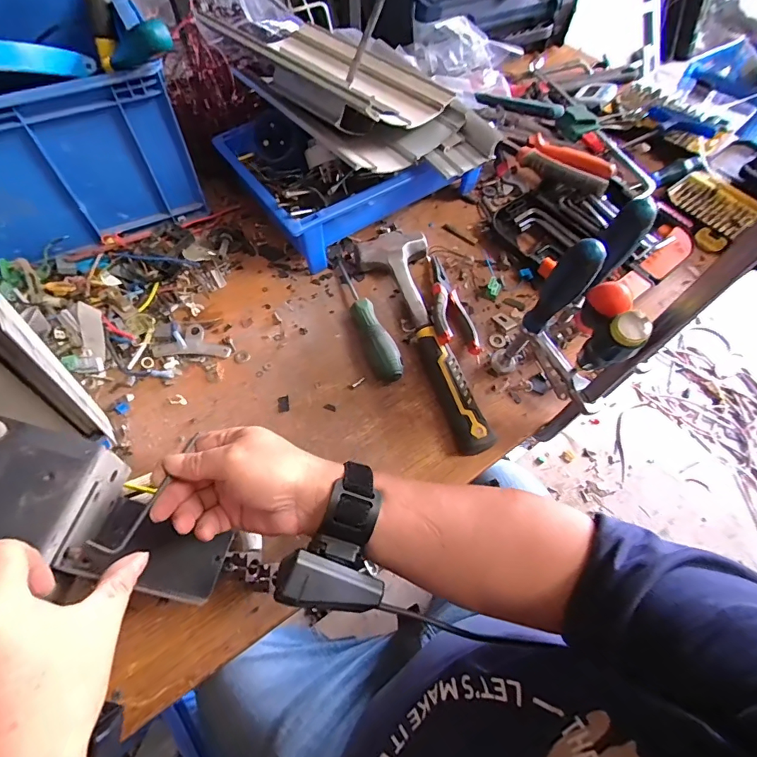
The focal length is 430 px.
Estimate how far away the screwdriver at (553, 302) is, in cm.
42.3
